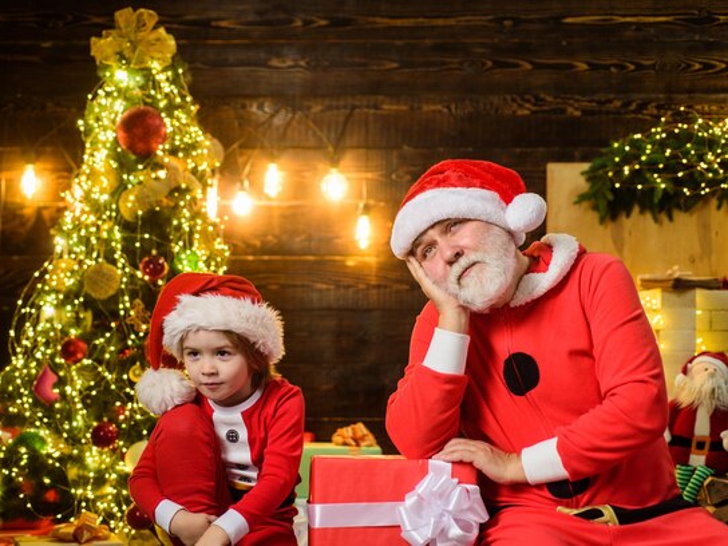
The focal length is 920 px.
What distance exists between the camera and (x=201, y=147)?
13.0ft

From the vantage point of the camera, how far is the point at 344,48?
4.87 m

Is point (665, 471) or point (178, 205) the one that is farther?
point (178, 205)

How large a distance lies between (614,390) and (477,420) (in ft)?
1.03

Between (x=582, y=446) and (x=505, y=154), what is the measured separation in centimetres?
323

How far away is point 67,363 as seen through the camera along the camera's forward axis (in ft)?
11.7

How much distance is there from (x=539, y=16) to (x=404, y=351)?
188cm

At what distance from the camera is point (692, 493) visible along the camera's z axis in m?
3.76

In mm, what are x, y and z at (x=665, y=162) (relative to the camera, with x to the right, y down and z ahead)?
(1487, -544, 4560)

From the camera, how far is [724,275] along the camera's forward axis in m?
4.67

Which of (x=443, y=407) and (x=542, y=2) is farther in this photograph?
(x=542, y=2)

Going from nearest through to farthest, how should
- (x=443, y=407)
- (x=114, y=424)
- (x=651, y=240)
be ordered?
(x=443, y=407), (x=114, y=424), (x=651, y=240)

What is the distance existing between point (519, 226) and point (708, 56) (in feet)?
11.3

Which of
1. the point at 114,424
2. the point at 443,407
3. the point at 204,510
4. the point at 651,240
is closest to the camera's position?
the point at 443,407

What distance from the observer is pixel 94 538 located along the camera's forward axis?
9.31 feet

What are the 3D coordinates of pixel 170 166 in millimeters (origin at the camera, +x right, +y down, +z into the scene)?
(-779, -428, 3710)

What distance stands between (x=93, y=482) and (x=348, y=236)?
1.89m

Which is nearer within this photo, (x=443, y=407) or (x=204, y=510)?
(x=443, y=407)

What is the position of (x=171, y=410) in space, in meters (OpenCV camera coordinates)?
(-0.47, 0.34, 2.25)

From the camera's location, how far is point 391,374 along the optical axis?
15.7ft

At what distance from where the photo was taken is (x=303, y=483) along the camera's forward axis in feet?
12.2

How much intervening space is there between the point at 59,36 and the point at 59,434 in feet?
7.65

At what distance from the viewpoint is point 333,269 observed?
4819mm
